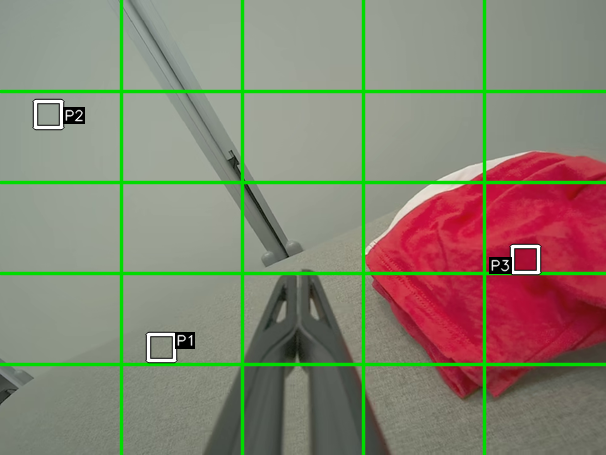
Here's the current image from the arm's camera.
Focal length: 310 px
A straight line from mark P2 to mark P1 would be 612 millimeters long.
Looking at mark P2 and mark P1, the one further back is mark P2.
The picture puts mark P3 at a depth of 186 millimeters.
